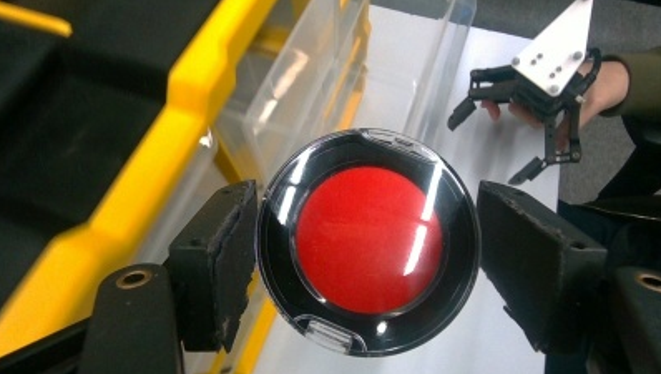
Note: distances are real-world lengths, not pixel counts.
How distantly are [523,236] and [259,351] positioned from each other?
13.89 inches

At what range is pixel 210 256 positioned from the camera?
0.07 meters

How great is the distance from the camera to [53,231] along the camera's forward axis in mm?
121

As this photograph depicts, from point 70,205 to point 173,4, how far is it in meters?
0.09

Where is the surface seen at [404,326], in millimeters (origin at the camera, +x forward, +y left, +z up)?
(81, -17, -31)

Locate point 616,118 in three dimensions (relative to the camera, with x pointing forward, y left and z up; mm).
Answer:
(1220, -991, 236)

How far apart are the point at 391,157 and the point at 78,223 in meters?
0.11

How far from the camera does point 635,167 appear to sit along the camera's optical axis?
530mm

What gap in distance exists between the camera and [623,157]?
115.9cm

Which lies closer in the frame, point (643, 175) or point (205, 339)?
point (205, 339)

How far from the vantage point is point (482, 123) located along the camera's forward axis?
49.1 cm

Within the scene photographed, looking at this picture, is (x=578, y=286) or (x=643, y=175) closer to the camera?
(x=578, y=286)

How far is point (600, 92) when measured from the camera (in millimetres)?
371

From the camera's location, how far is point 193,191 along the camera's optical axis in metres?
0.16

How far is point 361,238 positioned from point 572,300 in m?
0.04

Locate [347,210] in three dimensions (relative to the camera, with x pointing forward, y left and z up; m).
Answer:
(0.087, -0.004, -0.006)

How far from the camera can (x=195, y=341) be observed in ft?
0.23

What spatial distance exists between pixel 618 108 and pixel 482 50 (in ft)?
0.69

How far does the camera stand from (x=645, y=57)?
382 mm

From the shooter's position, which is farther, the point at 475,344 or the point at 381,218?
the point at 475,344

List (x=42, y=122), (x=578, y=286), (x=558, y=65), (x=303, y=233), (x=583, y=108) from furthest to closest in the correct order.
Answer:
(x=583, y=108) → (x=558, y=65) → (x=42, y=122) → (x=303, y=233) → (x=578, y=286)

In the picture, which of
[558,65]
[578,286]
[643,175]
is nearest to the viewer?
[578,286]

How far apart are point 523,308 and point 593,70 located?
1.122ft
